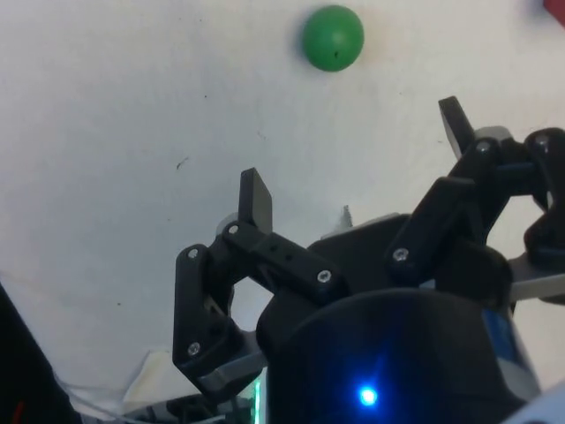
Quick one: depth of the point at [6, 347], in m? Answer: I'd say 0.942 m.
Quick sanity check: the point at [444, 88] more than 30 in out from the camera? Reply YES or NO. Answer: NO.
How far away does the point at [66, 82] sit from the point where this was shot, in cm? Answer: Roughly 43.0 cm from the viewpoint.
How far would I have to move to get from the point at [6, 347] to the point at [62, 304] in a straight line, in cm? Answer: Approximately 42.6 cm.
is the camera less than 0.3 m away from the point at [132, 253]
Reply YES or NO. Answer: NO.
